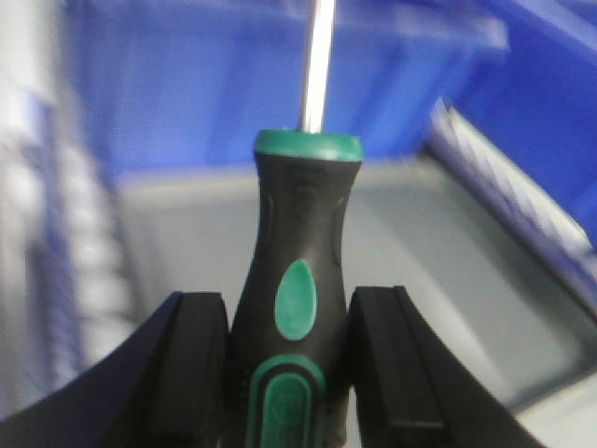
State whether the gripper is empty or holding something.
Holding something.
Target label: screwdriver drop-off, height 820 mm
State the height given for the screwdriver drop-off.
The drop-off height is 820 mm.
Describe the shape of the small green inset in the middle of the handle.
Teardrop or pointed oval.
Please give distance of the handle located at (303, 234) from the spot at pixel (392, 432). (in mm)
~44 millimetres
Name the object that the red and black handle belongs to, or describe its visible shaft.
The handle is green and black; its shaft is thin and metallic.
